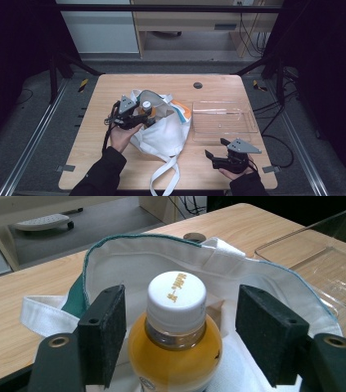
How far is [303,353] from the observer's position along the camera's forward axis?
0.07m

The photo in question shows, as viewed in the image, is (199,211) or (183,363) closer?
(183,363)

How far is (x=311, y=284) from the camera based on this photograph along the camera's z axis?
369 millimetres

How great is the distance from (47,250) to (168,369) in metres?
1.70

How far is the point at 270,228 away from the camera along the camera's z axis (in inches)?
20.25

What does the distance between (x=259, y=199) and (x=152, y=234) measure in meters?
1.59

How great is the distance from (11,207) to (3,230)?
35.2cm

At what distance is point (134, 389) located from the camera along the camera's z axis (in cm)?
22.7

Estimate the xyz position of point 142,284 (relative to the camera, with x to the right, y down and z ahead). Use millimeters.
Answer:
(-32, -10, 226)

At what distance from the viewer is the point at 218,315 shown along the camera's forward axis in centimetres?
25.9

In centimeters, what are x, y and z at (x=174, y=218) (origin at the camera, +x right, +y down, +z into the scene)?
(1.3, -60.8, 172.3)

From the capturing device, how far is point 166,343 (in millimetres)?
114

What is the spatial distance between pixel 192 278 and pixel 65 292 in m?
0.30

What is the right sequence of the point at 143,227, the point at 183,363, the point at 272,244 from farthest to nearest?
1. the point at 143,227
2. the point at 272,244
3. the point at 183,363

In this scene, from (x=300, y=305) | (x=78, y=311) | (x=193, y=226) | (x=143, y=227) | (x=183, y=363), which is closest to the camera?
(x=183, y=363)

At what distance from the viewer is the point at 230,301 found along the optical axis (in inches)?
10.27

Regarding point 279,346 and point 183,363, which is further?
point 183,363

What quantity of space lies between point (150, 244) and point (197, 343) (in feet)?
0.29

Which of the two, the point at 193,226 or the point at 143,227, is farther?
the point at 143,227

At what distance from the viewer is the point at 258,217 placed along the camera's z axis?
55.5cm

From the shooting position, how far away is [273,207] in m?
1.44

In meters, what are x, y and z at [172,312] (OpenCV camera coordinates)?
(-0.001, 0.008, 0.100)

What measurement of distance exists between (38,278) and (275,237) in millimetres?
486
